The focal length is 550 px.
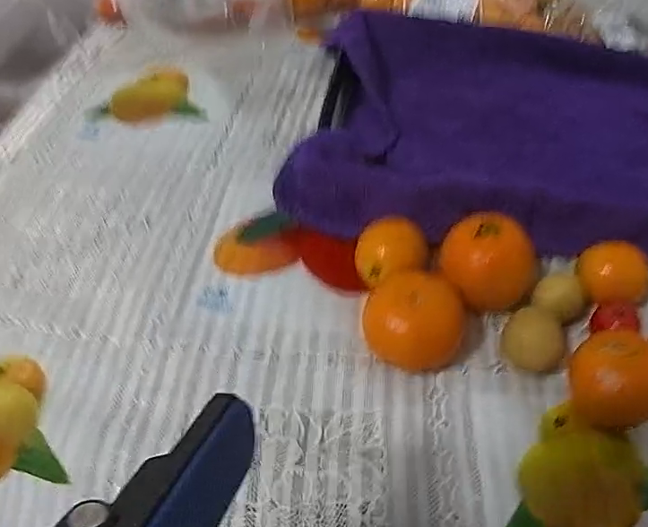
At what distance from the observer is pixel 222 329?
23.6 cm

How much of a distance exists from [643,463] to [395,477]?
0.10 metres

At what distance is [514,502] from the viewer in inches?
6.97

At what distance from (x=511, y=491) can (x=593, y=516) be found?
3.3 centimetres

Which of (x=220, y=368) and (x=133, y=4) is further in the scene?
(x=133, y=4)

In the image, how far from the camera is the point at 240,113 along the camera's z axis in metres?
0.35

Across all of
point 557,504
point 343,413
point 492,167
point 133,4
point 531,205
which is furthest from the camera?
point 133,4

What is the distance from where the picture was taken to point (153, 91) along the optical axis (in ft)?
1.20

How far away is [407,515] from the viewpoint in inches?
6.96

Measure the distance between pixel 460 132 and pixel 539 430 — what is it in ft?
0.65

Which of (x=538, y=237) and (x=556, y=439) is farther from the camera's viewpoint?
(x=538, y=237)

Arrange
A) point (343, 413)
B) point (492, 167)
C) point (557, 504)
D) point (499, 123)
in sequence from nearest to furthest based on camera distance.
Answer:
point (557, 504), point (343, 413), point (492, 167), point (499, 123)

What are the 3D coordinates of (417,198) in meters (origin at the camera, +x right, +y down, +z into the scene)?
(0.042, -0.030, 0.247)

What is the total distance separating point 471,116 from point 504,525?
258 mm

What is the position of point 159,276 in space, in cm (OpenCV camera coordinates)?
(-7.9, 0.6, 25.5)

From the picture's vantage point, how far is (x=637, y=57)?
367 millimetres

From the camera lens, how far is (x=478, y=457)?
0.628 ft

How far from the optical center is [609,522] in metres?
0.17

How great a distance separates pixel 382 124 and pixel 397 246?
116mm

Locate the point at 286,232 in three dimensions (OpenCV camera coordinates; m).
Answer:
(-0.019, -0.015, 0.274)

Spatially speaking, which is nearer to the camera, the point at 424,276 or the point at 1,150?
the point at 424,276

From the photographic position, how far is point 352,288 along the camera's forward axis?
9.83 inches

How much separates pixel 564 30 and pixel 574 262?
0.874 ft
